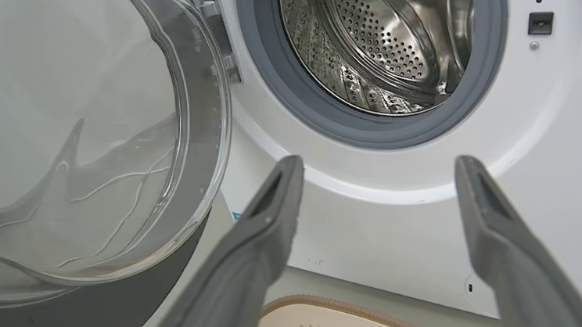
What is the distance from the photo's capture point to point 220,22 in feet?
1.794

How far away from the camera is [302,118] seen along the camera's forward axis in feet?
1.877

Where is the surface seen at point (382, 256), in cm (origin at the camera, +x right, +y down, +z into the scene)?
(14.6, 15.1, 61.7)

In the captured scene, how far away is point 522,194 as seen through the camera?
421mm

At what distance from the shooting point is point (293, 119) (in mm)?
582

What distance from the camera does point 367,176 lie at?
0.559 meters

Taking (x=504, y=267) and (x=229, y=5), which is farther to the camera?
(x=229, y=5)

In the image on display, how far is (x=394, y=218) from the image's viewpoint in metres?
0.556

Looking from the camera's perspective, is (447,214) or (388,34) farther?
(388,34)

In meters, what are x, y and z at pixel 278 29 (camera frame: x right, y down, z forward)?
(-0.018, -0.194, 0.568)

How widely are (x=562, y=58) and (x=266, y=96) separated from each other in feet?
1.282

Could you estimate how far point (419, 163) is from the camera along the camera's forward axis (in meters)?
0.499

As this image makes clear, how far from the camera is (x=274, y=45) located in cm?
56.0

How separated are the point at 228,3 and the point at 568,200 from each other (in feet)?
1.613

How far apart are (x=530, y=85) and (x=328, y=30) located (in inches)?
21.82

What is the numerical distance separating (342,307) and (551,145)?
337 mm

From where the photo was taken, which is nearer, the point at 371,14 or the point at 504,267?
the point at 504,267

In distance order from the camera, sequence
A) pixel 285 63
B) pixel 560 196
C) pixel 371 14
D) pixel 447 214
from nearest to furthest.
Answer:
1. pixel 560 196
2. pixel 447 214
3. pixel 285 63
4. pixel 371 14

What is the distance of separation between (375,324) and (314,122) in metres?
0.288

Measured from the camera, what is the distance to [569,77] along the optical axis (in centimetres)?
33.2

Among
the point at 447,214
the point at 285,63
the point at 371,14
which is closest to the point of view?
the point at 447,214

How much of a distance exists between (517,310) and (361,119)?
0.500 meters

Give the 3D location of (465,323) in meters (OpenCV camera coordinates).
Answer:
(0.283, 0.265, 0.604)
